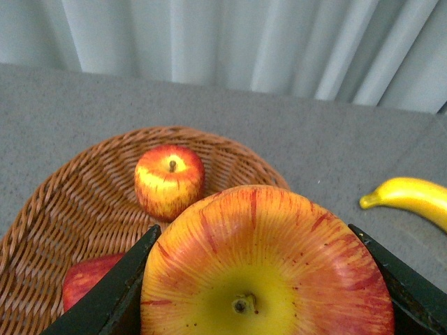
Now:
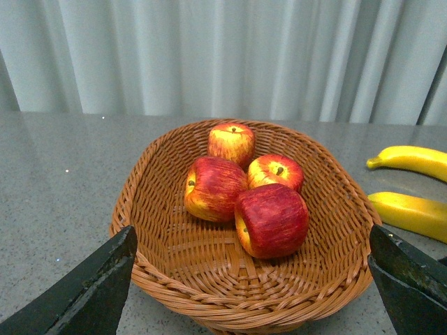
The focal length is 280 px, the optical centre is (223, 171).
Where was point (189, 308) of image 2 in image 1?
out of view
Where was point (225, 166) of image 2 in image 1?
hidden
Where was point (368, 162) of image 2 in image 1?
[362, 201]
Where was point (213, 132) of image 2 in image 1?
[138, 169]
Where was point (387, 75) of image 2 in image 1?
[421, 43]
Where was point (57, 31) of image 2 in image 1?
out of view
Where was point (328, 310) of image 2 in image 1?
out of view
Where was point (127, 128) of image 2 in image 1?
[50, 99]
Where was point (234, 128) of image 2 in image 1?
[173, 160]
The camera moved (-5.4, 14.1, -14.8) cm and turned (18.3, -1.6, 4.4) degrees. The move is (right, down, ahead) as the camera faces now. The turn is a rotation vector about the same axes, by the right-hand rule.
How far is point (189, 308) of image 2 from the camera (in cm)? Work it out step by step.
Match in image 1: out of view, so can't triangulate
Depth by eye ≈ 16.4 cm
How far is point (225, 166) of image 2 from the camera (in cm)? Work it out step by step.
Match in image 1: hidden, so can't triangulate
Depth by eye ≈ 29.3 cm
